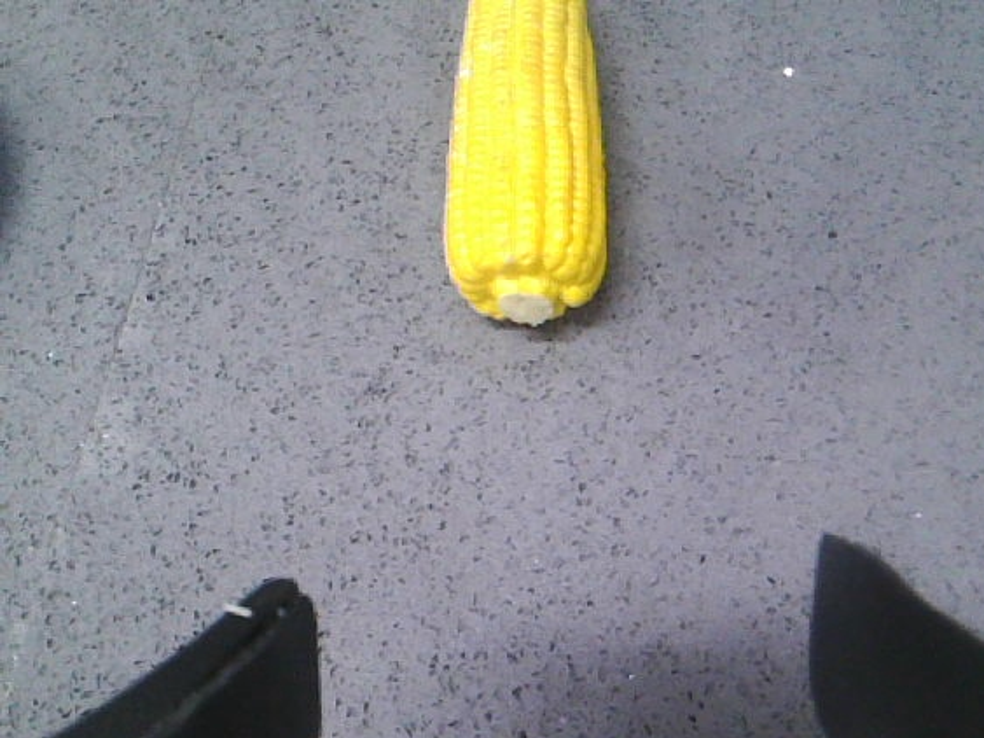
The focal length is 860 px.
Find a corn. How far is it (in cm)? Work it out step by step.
Pixel: (526, 170)
Opposite edges: (448, 162), (602, 162)
Apparent size = 602 − 448 = 154 px
Actual size ≈ 4.9 cm
Distance from the camera = focal length × actual size ÷ apparent size = 860 × 4.9 ÷ 154 = 27.4 cm
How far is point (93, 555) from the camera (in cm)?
24.6
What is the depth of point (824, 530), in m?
0.258
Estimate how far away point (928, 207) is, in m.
0.317
